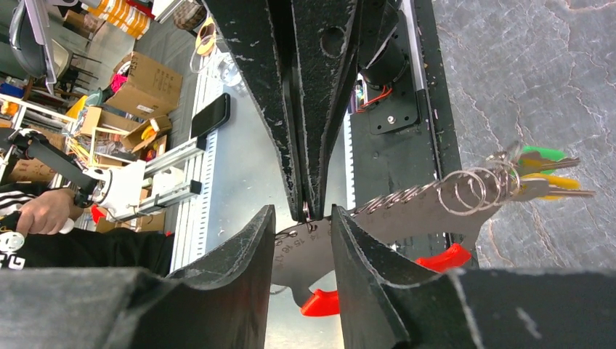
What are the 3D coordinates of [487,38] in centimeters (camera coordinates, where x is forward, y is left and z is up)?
(39.0, -22.7, 17.2)

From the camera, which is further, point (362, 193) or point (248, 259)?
point (362, 193)

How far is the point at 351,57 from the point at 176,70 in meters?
3.389

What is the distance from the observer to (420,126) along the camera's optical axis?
1.353ft

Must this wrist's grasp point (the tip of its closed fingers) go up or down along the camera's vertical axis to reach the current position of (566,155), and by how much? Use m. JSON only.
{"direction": "up", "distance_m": 0.037}

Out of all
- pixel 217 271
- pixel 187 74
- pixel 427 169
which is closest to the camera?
pixel 217 271

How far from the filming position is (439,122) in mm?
404

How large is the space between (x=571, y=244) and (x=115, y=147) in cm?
327.7

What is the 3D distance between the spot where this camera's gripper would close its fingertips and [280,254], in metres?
0.023

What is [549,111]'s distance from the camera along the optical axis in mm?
326

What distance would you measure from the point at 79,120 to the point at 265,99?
136.39 inches

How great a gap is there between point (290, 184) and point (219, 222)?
0.535 m

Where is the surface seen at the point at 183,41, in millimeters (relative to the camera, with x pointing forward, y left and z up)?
(3186, 1263, 1365)

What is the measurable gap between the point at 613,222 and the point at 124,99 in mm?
3120

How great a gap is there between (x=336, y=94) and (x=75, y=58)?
578.0 centimetres

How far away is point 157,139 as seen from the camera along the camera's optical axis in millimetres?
2728

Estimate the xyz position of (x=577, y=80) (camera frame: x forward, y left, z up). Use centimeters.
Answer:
(31.9, -27.8, 9.7)

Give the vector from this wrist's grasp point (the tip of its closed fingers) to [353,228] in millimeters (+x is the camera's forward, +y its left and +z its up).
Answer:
(-39, -19, -1)

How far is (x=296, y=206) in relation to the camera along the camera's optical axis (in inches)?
5.33

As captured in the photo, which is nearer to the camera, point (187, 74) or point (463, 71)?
point (463, 71)

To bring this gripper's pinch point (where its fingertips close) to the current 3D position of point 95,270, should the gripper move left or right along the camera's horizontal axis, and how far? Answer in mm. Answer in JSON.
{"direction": "left", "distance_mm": 22}

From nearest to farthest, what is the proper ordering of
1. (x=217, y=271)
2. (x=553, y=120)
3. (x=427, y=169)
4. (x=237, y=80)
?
(x=217, y=271) < (x=553, y=120) < (x=427, y=169) < (x=237, y=80)

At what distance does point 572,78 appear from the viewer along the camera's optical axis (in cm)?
32.1

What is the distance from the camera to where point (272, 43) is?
0.319 feet

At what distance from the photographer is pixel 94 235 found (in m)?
0.869

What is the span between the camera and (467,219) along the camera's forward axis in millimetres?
176

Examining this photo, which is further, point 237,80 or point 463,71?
point 237,80
